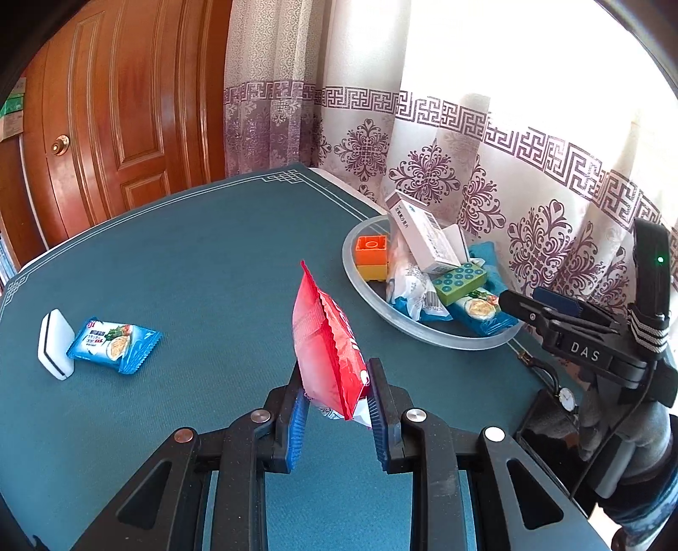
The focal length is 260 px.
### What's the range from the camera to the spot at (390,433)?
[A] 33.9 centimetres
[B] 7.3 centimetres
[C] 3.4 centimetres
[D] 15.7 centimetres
B

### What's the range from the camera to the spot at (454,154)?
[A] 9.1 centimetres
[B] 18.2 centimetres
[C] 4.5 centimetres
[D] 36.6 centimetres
D

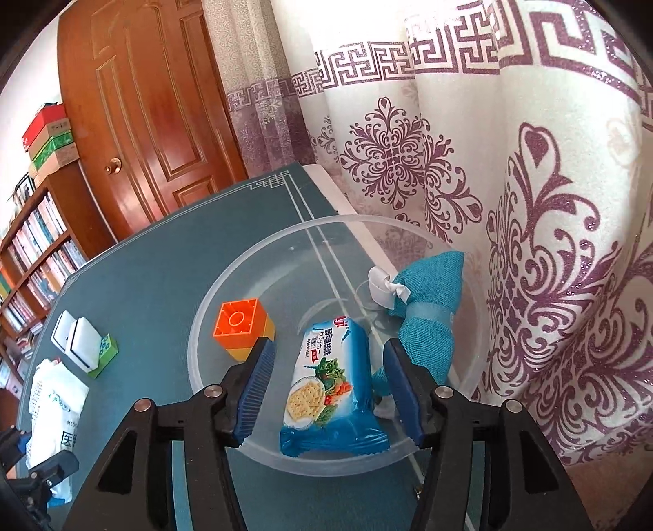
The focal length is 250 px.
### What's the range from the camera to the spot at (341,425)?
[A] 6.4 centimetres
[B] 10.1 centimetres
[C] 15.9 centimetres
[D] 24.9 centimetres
B

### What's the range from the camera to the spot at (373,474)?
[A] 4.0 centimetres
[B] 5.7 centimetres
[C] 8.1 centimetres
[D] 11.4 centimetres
D

